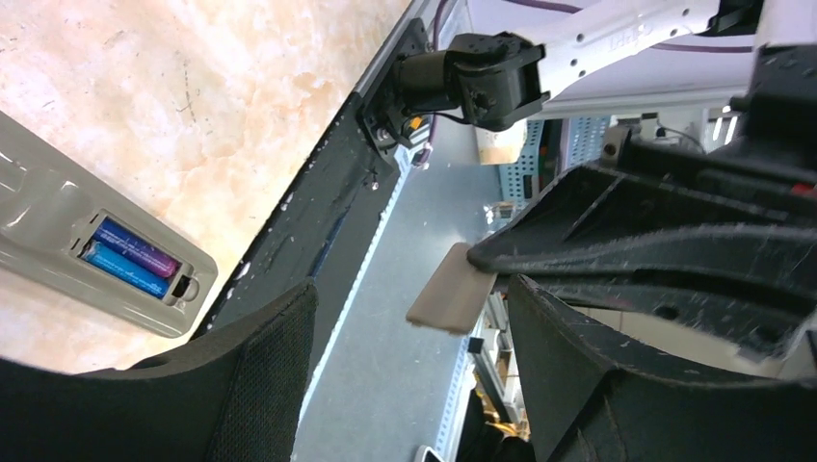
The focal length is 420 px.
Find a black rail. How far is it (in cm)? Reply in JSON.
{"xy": [318, 221], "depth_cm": 35.0}
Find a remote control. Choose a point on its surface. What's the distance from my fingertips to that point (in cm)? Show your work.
Where the fingertips would meet: pixel (415, 285), depth: about 14.9 cm
Remote control: pixel (39, 217), depth: about 16.0 cm
Forward = object depth - fingertip depth = 16.0 - 14.9 = 1.1 cm
Right of the fingertips: about -14.6 cm
Down from the fingertips: about -2.5 cm
Total distance = sqrt(forward^2 + right^2 + down^2) = sqrt(1.1^2 + (-14.6)^2 + (-2.5)^2) = 14.9 cm
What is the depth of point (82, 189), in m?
0.173
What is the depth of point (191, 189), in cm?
24.3
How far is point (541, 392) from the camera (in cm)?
11.0
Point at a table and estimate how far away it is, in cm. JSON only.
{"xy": [241, 77], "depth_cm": 27.3}
